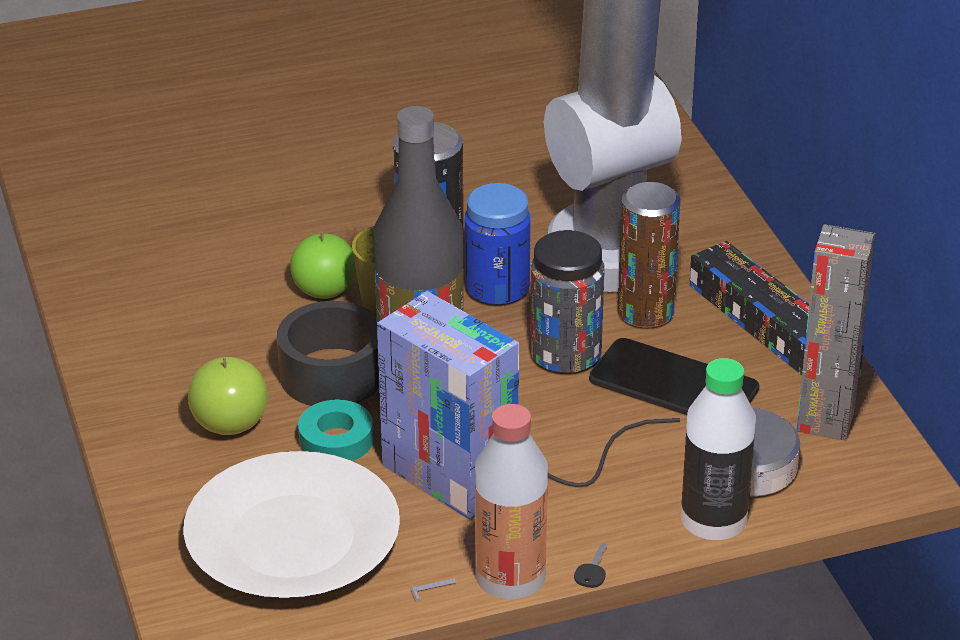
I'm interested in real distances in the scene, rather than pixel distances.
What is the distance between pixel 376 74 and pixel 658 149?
48.1 centimetres

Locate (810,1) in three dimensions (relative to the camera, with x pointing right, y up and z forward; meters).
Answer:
(0.365, 0.351, 2.642)

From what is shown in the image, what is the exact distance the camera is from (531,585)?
6.375 ft

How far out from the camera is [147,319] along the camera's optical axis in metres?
2.242

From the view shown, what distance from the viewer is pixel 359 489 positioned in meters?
2.032

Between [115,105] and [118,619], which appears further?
[118,619]

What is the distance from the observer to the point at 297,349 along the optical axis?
2184mm

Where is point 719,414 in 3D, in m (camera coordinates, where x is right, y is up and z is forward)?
(0.193, -0.076, 1.928)

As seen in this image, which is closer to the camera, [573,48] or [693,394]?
[693,394]

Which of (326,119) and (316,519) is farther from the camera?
(326,119)

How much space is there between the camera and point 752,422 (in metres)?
1.943

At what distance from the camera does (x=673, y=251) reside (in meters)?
2.183

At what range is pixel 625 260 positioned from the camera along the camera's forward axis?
2191 millimetres

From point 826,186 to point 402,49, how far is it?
503 millimetres

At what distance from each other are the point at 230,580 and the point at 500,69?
0.842 meters

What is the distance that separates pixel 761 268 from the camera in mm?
2240

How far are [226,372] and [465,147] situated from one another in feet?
1.631

